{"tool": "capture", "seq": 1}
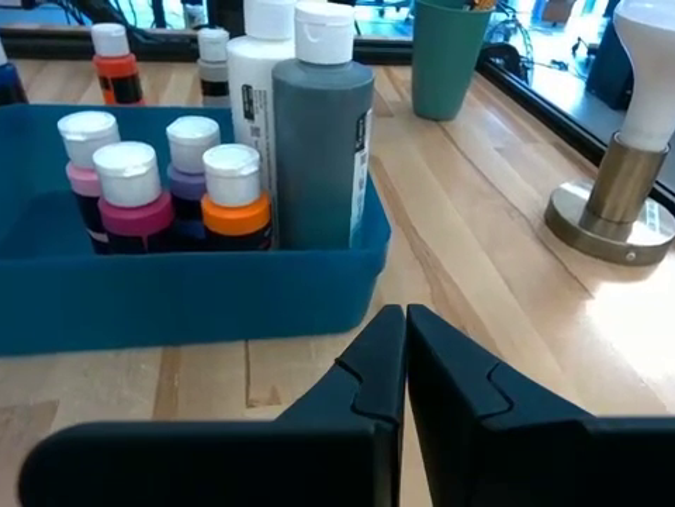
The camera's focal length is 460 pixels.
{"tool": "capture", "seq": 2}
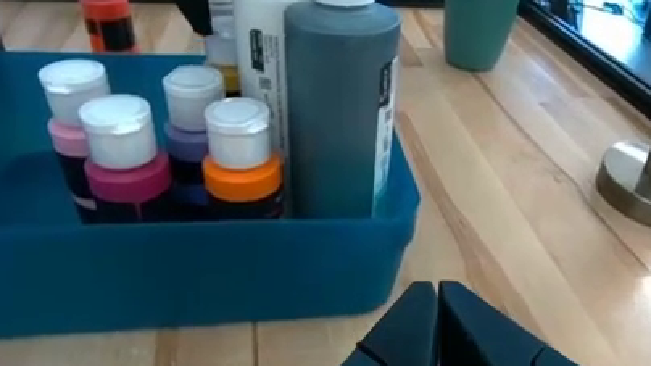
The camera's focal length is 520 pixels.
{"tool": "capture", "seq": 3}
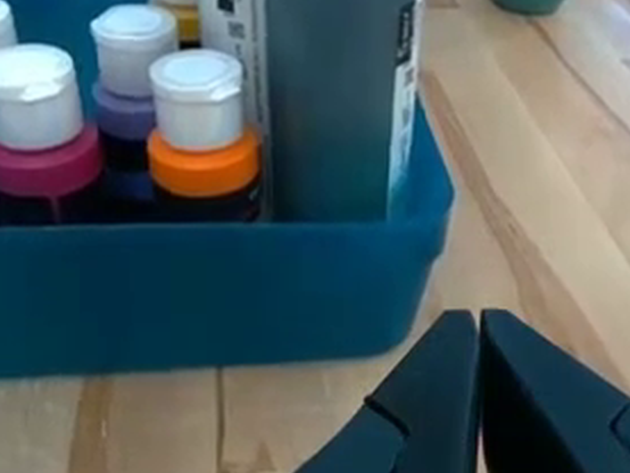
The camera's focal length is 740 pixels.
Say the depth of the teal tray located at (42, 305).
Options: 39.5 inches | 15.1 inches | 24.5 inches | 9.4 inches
9.4 inches

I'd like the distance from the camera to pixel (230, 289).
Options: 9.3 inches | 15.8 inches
9.3 inches

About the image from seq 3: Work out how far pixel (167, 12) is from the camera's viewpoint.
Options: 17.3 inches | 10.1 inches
10.1 inches

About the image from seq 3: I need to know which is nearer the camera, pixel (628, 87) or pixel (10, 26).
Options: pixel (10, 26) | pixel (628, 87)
pixel (10, 26)

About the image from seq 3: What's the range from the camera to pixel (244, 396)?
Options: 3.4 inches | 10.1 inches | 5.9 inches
10.1 inches

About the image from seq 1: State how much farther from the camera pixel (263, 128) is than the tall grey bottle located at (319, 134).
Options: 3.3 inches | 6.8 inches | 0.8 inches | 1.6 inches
1.6 inches

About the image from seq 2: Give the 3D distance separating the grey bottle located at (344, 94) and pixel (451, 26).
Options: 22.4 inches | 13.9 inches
13.9 inches

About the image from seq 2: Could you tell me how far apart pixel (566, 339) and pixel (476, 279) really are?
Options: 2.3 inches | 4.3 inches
2.3 inches

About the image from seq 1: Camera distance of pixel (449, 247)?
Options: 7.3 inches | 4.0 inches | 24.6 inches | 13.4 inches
13.4 inches

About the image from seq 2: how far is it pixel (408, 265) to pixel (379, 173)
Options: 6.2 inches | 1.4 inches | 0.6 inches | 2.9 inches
2.9 inches

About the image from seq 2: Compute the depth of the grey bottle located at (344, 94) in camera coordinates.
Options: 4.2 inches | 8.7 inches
8.7 inches

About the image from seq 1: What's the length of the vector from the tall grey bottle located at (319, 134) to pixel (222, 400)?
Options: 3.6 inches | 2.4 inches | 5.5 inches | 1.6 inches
5.5 inches

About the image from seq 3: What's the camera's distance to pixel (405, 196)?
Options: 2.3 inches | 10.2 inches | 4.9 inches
10.2 inches

